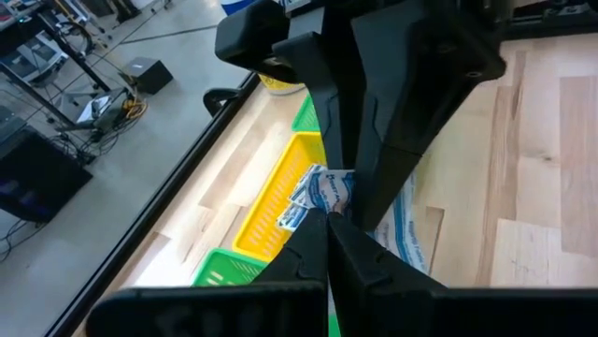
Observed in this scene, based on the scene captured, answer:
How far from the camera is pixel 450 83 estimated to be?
0.375 ft

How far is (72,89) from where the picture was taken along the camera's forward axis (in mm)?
3353

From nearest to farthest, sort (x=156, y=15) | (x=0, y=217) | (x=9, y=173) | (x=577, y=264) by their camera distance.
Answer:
(x=577, y=264)
(x=9, y=173)
(x=0, y=217)
(x=156, y=15)

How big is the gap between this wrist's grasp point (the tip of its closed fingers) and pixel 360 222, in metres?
0.012

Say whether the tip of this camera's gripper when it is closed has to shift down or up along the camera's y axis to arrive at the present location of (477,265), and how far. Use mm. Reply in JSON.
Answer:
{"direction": "down", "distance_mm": 59}

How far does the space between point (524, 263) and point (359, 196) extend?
0.687 feet

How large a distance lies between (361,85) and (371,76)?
25mm

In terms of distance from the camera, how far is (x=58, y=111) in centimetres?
280.8

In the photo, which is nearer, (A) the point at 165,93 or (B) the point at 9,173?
(B) the point at 9,173

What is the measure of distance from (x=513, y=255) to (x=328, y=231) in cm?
23.2

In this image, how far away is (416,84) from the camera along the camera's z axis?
109 mm

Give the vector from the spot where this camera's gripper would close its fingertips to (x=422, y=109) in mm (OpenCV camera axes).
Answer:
(35, -42, 4)

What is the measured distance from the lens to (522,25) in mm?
389

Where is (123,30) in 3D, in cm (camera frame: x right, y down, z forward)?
(-286.4, -226.4, 482.0)

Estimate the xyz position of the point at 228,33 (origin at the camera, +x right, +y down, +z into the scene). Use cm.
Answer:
(-3.8, -7.1, 15.6)

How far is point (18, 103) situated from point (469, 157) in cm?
398.0

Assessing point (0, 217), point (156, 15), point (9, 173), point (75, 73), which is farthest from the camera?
point (156, 15)

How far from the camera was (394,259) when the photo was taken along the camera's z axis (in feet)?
0.229

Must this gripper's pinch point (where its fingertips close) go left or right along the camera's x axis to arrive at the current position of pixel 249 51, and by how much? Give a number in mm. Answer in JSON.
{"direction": "left", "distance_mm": 37}

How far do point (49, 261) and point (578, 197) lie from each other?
2.594m

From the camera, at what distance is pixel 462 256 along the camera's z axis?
0.258m

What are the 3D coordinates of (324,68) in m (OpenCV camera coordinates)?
(0.009, -0.041, 0.121)

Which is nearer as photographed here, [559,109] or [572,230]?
[572,230]

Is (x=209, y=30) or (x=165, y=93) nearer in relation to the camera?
(x=165, y=93)

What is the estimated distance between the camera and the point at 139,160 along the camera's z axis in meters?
2.353

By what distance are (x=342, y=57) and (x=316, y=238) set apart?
0.078m

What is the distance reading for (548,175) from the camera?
0.275m
